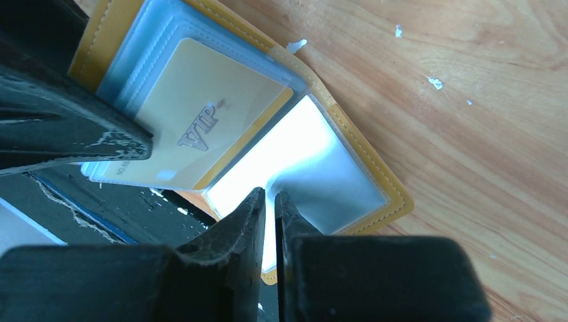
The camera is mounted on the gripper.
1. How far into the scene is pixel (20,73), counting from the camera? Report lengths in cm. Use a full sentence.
Looking through the camera, pixel (20,73) is about 7.9 cm away.
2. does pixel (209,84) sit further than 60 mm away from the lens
yes
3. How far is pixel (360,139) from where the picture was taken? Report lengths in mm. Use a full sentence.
Looking through the camera, pixel (360,139) is about 134 mm away.
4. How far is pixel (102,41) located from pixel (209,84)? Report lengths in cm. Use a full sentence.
Pixel (209,84) lies at a distance from pixel (102,41) of about 3.7 cm.
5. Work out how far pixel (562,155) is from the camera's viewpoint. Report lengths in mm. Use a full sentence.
Looking through the camera, pixel (562,155) is about 115 mm away.
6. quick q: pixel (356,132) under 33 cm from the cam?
yes
